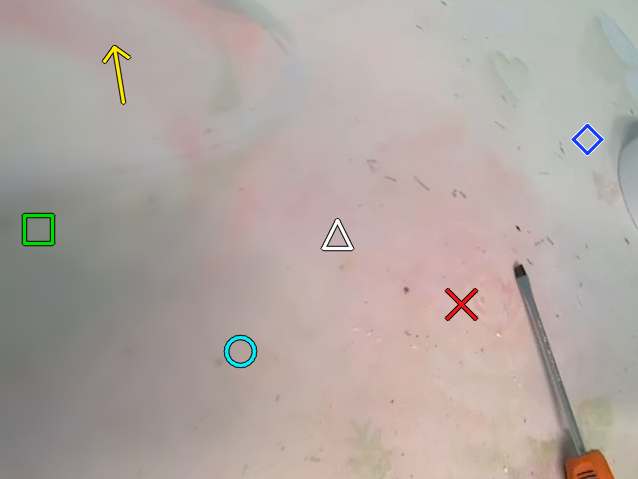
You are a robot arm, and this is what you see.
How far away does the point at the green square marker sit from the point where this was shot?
21.7 centimeters

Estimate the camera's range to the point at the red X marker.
28.5 centimeters

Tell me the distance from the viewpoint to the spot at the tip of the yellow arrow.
25.4 centimeters

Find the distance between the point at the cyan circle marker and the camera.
23.0 centimeters

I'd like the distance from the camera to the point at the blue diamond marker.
38.5 centimeters

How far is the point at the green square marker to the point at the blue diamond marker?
34.2 centimeters

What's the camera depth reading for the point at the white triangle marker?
26.8 centimeters

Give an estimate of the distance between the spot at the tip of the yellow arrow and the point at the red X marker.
19.1 centimeters

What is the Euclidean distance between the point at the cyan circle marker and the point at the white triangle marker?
6.9 centimeters

